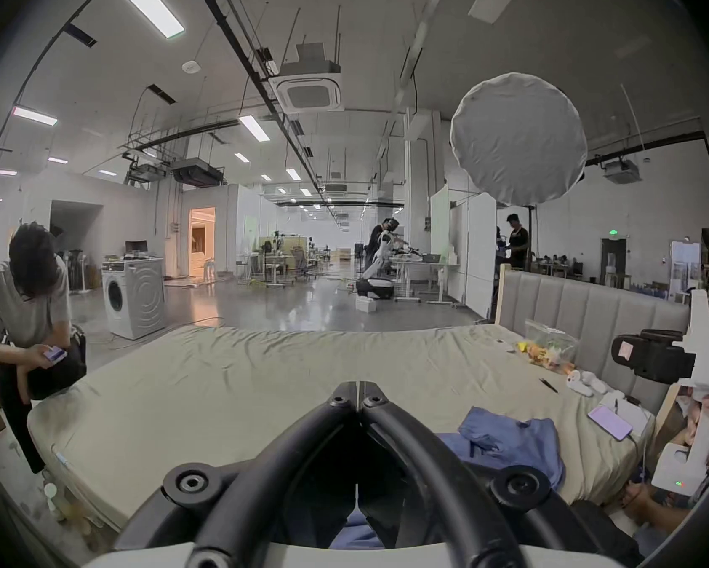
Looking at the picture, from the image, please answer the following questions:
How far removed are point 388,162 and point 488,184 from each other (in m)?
6.682

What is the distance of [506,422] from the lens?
18.56 inches

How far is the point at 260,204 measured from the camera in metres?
7.254

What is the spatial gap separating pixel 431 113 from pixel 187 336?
24.122 feet

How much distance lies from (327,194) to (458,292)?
546.9 centimetres

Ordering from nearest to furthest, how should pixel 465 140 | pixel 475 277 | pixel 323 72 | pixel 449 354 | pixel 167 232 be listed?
1. pixel 449 354
2. pixel 465 140
3. pixel 323 72
4. pixel 475 277
5. pixel 167 232

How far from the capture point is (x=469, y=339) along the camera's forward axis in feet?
3.706

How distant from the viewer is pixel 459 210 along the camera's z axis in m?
3.824

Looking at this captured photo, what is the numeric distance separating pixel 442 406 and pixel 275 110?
16.532 feet

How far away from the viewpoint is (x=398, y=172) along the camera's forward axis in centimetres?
694.7

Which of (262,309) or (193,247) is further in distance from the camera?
(193,247)

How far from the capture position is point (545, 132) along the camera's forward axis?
827mm

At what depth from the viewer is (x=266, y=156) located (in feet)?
22.488

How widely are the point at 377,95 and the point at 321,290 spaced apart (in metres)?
5.145

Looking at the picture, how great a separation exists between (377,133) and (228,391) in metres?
7.929

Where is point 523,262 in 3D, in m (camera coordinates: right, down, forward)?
(2.986, -0.372, 3.560)

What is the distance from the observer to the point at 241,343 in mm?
1036

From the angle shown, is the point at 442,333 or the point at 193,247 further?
the point at 193,247

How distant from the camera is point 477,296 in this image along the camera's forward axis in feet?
10.413

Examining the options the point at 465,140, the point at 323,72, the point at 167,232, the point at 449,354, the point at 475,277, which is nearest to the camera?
the point at 449,354

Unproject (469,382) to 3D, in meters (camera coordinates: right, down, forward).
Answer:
(0.400, 0.346, 0.730)

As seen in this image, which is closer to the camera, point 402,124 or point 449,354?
point 449,354

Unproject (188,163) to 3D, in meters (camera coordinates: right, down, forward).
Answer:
(-4.549, -3.266, 4.974)
